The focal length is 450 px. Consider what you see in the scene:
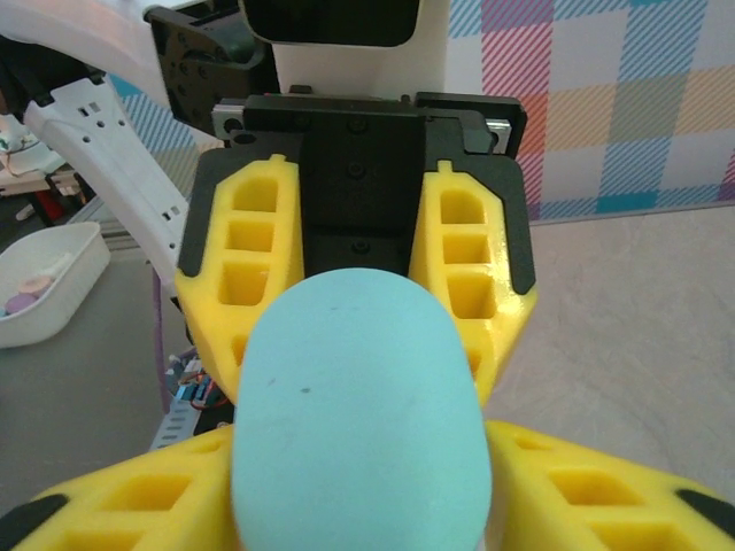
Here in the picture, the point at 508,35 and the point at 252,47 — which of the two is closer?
the point at 252,47

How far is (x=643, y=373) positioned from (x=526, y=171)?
1.178 ft

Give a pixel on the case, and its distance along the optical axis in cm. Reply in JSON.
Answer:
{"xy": [362, 413], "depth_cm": 6.9}

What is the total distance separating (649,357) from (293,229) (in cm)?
46.7

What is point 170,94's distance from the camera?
9.57 inches

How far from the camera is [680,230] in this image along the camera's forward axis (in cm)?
58.8

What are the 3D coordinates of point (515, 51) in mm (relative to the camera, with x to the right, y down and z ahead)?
(198, -293, 580)

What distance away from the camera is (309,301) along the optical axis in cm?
8.3

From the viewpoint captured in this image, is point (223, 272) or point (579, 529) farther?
point (223, 272)

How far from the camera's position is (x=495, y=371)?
0.307 feet

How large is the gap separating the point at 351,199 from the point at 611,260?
1.727 ft

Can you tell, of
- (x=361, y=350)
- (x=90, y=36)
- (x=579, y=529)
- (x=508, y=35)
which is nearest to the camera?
(x=579, y=529)

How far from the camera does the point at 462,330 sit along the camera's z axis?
96mm

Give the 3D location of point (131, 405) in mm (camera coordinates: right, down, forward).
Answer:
(-269, 150, 523)

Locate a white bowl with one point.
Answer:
[46, 287]

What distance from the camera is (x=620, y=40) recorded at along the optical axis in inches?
22.21

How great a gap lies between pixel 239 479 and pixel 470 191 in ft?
0.269

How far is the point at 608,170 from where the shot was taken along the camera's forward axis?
67.5 centimetres

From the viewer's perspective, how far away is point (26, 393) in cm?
56.8
